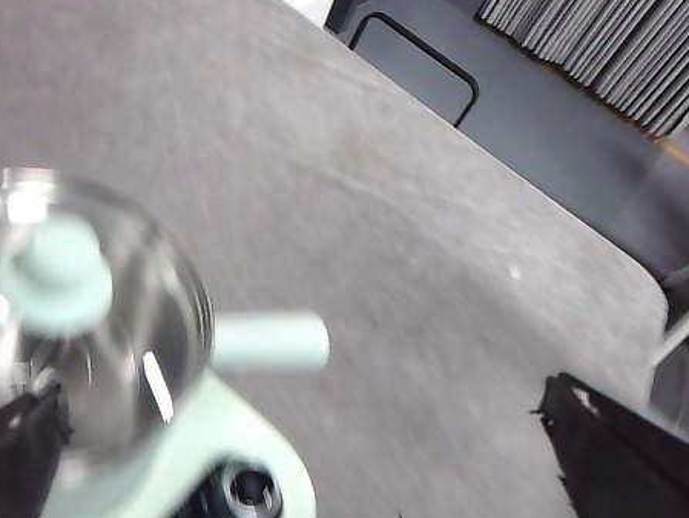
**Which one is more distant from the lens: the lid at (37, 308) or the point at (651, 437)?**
lid at (37, 308)

